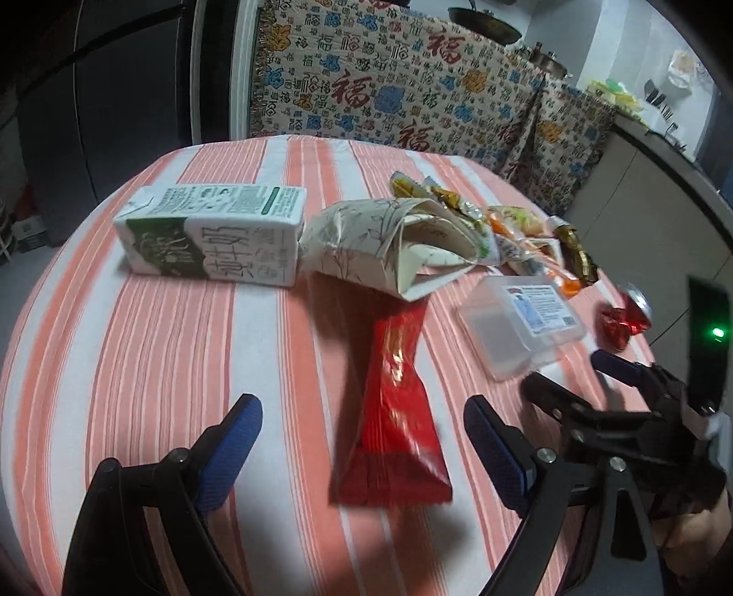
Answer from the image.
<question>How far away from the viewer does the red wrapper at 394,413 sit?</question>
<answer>10.5 cm</answer>
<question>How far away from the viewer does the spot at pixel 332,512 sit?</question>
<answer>10.1 cm</answer>
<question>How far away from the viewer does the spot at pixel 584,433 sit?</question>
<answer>9.7 cm</answer>
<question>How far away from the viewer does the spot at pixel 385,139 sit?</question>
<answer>80.4 cm</answer>
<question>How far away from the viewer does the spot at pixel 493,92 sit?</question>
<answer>65.3 cm</answer>
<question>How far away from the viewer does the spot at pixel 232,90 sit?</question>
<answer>52.7 cm</answer>
